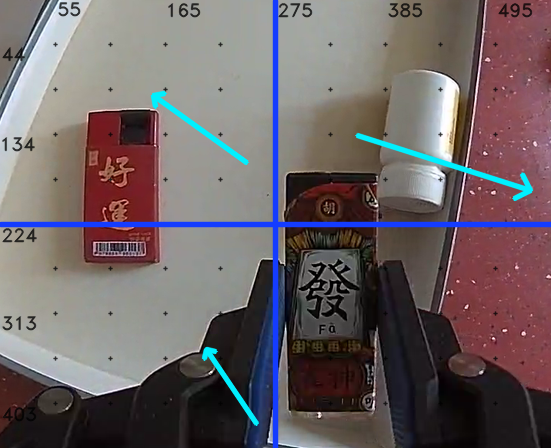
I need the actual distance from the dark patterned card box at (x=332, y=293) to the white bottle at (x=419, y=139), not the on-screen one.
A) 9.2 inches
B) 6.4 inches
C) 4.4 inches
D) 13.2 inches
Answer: C) 4.4 inches
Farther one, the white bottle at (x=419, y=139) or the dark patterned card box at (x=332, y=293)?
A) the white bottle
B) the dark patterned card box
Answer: A) the white bottle
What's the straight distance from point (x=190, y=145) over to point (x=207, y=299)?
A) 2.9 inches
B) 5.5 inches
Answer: A) 2.9 inches
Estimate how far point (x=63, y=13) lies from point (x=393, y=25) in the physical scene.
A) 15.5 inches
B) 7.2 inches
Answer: B) 7.2 inches
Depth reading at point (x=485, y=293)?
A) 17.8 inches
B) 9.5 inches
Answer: B) 9.5 inches
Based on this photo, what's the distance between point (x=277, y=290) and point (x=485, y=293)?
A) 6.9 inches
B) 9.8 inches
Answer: A) 6.9 inches
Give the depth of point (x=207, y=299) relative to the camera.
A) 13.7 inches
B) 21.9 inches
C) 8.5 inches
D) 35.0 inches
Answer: C) 8.5 inches
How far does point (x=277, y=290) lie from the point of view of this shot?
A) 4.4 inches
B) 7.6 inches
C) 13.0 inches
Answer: A) 4.4 inches
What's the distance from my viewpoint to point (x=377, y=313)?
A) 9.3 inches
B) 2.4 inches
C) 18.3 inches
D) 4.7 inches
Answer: D) 4.7 inches
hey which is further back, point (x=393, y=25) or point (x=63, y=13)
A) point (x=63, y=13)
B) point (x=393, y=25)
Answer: B) point (x=393, y=25)
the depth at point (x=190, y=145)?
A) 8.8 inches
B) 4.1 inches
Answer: A) 8.8 inches
